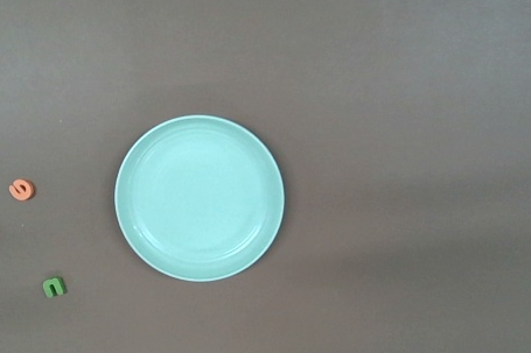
- Would you mind estimating how wide the green plate is? A rough figure will do. Spell it out.
- twenty centimetres
- How far is the green plate from where the picture was taken? A rough figure will do. Spell it out.
- fifty-five centimetres
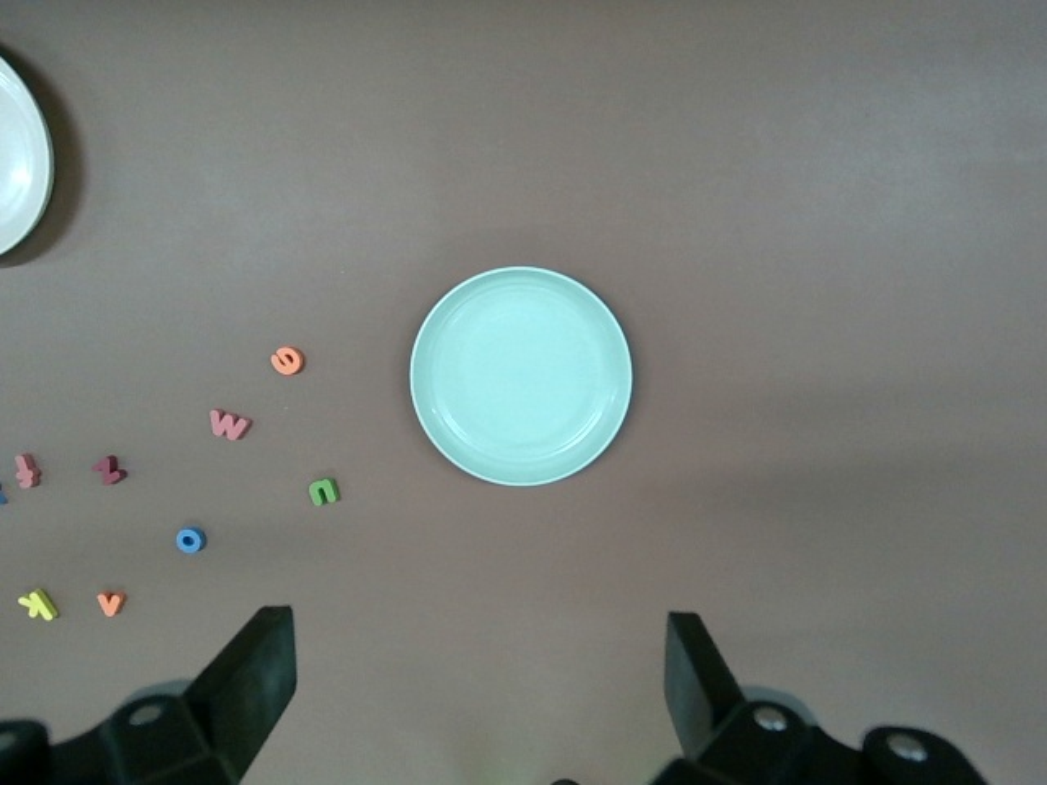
- How far is the green plate from where the picture was taken? A rough figure will do. Spell it out.
- fifty-eight centimetres
